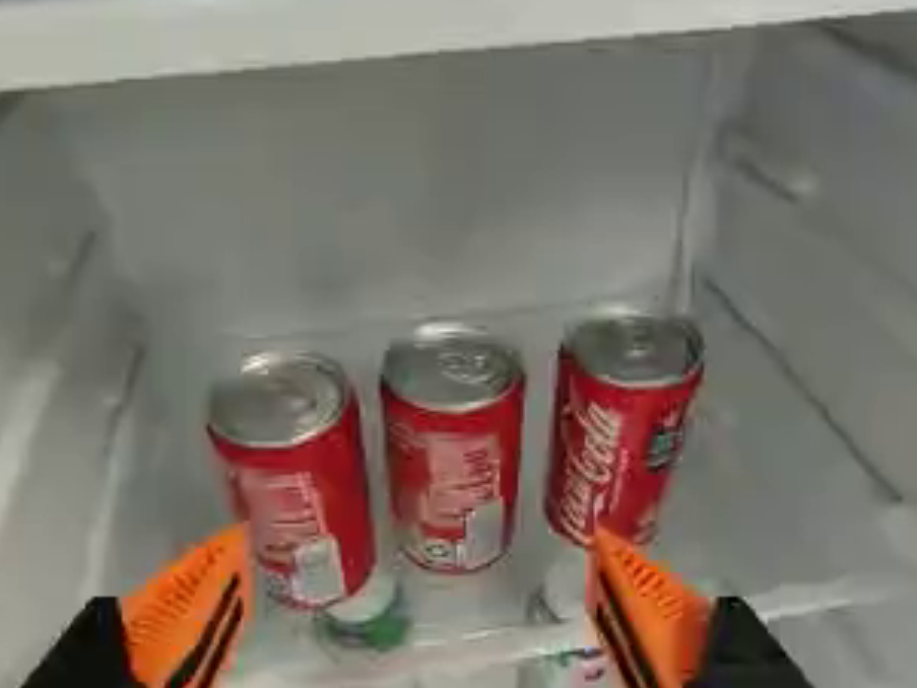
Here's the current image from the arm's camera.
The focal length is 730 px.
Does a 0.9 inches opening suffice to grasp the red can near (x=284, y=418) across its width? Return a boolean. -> False
